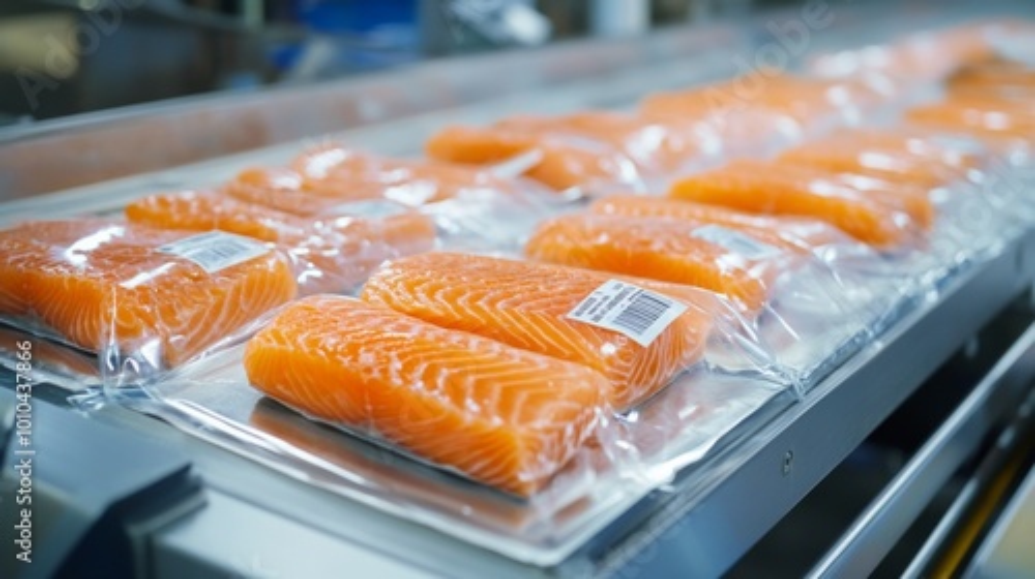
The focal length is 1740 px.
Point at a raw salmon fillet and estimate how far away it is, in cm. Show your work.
Pixel: (427, 387)
Endpoints: (249, 342), (588, 433)
Apparent size = sqrt((588 - 249)^2 + (433 - 342)^2) = 351 px
True size: about 13.6 cm
Depth = focal length * true size / apparent size = 1740 * 13.6 / 351 = 67.4 cm
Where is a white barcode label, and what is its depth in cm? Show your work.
Pixel: (628, 311)
Endpoints: (576, 307), (679, 315)
Apparent size = sqrt((679 - 576)^2 + (315 - 307)^2) = 103 px
True size: about 4.4 cm
Depth = focal length * true size / apparent size = 1740 * 4.4 / 103 = 74.3 cm
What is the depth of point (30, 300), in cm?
76.1
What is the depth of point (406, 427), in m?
0.661
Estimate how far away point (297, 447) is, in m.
0.668
